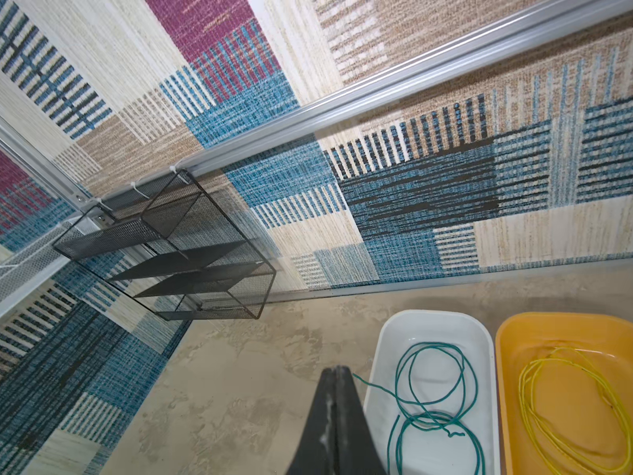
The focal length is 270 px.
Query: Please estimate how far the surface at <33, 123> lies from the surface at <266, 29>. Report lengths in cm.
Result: Somewhere around 56.3 cm.
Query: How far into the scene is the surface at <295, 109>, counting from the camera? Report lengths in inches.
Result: About 16.5 in from the camera.
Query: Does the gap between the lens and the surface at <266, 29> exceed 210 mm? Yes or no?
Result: Yes
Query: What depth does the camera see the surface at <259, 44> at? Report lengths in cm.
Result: Close to 36.9 cm.
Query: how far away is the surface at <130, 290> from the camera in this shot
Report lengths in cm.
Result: Maybe 79.2 cm.
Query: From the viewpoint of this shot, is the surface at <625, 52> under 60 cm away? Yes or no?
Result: Yes
